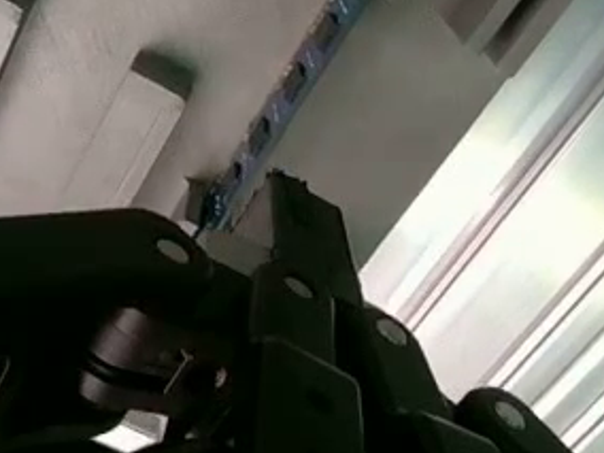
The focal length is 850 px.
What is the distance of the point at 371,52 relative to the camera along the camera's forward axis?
0.231m

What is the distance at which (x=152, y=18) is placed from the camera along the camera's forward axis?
22.5 centimetres

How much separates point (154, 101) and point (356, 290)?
0.105 metres

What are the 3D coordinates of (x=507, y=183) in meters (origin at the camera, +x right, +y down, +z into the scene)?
(0.060, -0.012, 0.257)

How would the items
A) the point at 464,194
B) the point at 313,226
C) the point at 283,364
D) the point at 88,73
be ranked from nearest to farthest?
the point at 283,364 < the point at 313,226 < the point at 88,73 < the point at 464,194

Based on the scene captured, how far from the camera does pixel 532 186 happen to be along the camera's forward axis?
25.8cm

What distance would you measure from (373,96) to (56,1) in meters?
0.089

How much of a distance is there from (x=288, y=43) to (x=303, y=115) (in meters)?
0.021

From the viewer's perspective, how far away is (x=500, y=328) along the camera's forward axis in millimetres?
282

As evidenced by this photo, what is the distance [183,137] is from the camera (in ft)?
0.788

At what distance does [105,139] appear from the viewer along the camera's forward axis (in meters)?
0.231

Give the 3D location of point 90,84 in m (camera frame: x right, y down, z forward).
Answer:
(-0.059, -0.039, 0.232)

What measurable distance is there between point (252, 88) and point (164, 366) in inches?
5.30

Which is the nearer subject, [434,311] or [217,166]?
[217,166]

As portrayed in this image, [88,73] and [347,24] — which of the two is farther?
[88,73]

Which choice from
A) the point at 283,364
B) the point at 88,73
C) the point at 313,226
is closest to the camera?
the point at 283,364

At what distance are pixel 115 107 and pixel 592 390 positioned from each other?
18.7 cm

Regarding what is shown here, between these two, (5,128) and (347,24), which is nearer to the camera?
(347,24)

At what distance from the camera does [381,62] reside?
9.15 inches

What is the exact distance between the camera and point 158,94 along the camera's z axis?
223 millimetres

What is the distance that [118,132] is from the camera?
0.229m

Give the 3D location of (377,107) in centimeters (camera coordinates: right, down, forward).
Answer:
(2.0, -3.2, 23.8)
